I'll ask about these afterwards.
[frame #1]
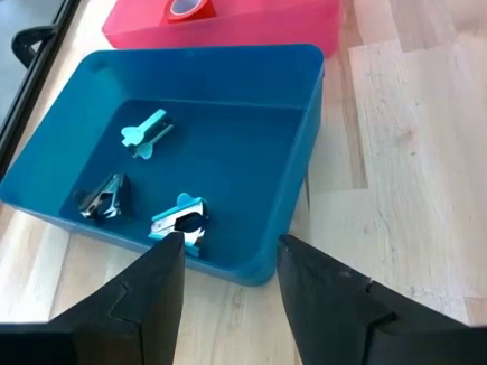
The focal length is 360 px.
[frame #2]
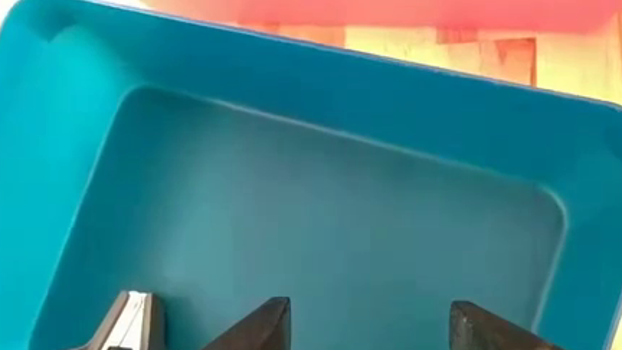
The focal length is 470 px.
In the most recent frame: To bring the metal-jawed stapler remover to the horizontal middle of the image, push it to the right.
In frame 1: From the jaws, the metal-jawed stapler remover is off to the left as seen in the photo.
